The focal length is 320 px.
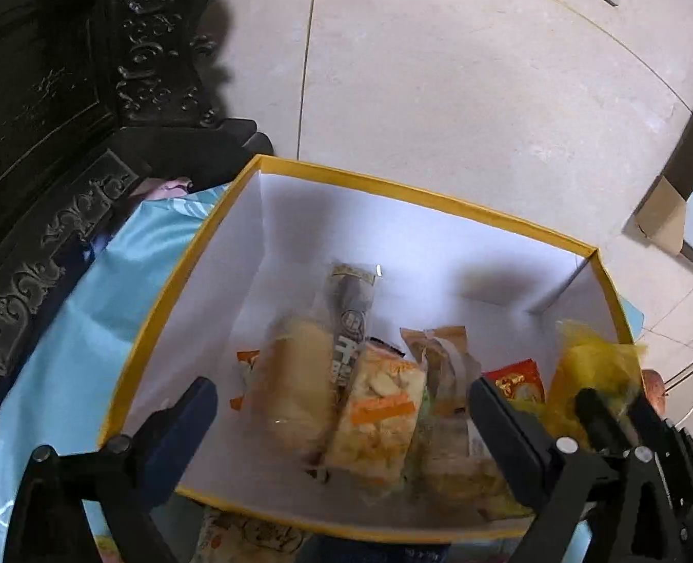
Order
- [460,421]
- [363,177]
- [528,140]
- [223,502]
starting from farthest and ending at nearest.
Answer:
[528,140] > [363,177] > [460,421] > [223,502]

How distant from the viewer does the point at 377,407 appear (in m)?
0.17

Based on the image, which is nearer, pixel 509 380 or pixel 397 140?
pixel 509 380

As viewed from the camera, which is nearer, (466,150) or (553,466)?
(553,466)

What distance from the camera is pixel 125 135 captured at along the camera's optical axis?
26.9cm

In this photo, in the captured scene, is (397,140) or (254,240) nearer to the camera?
(254,240)

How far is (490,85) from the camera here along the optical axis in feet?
0.84

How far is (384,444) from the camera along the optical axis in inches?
6.27

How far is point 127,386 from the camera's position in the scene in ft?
0.36

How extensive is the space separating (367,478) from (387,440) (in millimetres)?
25

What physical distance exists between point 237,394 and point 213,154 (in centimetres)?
23.6

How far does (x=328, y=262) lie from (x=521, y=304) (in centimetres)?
21.5

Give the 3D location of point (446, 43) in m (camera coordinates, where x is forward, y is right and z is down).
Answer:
(0.235, 0.100, -0.237)

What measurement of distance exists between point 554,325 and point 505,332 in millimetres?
59

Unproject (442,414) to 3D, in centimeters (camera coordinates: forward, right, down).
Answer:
(19.6, 6.7, 9.0)

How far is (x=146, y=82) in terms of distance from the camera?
0.748 ft

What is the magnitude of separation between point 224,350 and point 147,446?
0.606 ft

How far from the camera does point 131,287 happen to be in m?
0.27

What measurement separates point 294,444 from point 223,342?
0.362 feet

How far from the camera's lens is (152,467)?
0.192 feet

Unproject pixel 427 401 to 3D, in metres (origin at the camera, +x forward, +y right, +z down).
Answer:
(0.209, 0.058, 0.085)

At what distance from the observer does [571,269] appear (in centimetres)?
25.3

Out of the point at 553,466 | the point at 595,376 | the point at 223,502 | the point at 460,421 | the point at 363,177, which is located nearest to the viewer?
the point at 553,466
